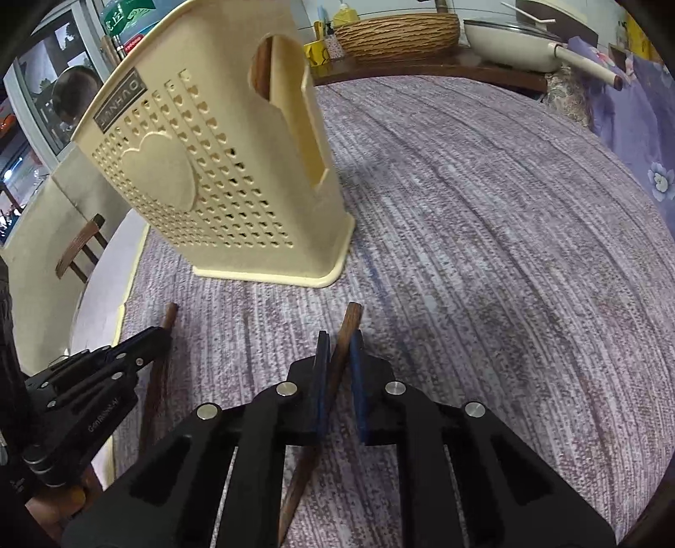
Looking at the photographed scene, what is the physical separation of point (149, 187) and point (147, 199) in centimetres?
1.5

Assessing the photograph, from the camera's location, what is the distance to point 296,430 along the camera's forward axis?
0.210ft

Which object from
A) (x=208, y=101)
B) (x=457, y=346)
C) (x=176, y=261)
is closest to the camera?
(x=208, y=101)

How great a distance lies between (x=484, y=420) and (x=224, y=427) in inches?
3.02

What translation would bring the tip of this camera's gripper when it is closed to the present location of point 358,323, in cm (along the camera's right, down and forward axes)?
(1.0, -0.9, 0.6)

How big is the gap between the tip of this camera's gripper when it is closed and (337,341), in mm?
2

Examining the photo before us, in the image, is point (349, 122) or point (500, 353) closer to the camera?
point (500, 353)

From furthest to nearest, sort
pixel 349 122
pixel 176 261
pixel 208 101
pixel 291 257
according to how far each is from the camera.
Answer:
pixel 349 122 > pixel 176 261 > pixel 291 257 > pixel 208 101

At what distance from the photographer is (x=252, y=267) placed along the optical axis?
0.528 feet

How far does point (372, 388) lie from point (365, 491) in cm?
5.9

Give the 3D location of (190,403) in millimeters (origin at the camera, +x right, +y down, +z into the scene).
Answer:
(-93, 83, 129)

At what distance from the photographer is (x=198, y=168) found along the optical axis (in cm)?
9.2

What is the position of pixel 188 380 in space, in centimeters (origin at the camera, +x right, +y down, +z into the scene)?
(-9.8, 7.1, 13.9)

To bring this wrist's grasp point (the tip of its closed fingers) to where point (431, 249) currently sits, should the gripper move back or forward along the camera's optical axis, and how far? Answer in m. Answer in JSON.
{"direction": "forward", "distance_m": 0.021}

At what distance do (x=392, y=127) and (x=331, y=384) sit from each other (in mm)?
265

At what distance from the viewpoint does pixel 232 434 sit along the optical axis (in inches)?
2.44

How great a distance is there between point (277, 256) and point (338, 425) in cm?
9.5

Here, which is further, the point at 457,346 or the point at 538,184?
the point at 538,184

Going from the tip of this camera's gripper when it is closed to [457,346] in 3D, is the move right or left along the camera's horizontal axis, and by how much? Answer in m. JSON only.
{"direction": "right", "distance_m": 0.057}

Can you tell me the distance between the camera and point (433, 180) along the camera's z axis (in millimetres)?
186

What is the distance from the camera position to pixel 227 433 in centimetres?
6.2

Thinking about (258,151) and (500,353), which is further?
(500,353)

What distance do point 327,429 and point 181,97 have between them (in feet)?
0.493

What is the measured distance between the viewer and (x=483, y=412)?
0.200ft

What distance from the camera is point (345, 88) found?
0.404 m

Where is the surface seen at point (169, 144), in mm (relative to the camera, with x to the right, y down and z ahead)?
(-70, -53, 81)

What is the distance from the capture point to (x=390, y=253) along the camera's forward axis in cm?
15.7
